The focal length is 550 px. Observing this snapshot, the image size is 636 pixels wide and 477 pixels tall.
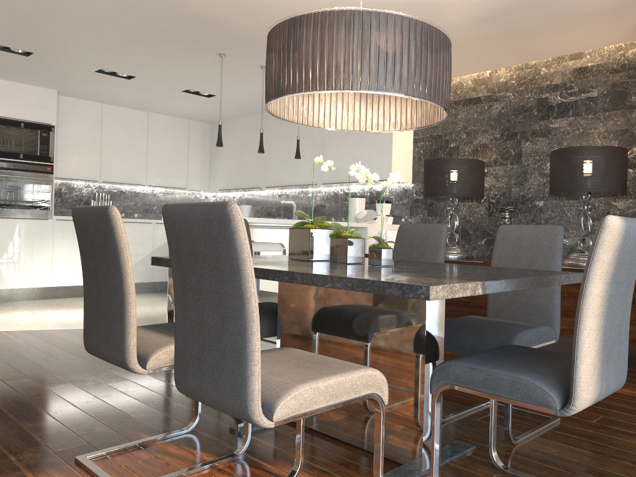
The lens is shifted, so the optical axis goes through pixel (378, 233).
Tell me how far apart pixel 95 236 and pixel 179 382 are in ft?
2.19

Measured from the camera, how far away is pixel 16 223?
246 inches

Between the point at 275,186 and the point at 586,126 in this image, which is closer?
the point at 586,126

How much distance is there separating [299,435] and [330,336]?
505 millimetres

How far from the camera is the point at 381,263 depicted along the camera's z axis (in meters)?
2.23

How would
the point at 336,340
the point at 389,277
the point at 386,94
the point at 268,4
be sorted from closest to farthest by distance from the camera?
the point at 389,277
the point at 386,94
the point at 336,340
the point at 268,4

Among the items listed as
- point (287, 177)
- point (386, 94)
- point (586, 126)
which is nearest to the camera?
point (386, 94)

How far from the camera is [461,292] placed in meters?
1.56

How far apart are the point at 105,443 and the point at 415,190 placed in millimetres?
4345

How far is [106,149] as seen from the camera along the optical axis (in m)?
7.19

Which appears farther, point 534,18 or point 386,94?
point 534,18

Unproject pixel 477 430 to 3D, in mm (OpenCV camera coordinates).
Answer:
(459, 912, 2520)

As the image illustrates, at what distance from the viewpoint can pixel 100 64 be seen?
543cm

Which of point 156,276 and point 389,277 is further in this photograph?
point 156,276

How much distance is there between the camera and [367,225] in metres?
5.60

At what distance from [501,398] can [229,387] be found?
0.81 m

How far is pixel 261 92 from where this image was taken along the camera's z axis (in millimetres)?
6343

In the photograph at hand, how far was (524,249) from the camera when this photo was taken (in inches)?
111

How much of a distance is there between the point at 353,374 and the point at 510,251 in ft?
4.96

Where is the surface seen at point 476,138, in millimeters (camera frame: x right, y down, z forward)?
(1005, -960, 5563)

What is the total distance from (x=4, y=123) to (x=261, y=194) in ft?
10.4

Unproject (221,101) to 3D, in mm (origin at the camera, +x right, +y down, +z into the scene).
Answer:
(-1965, -1651, 6859)

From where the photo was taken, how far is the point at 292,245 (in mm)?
2564
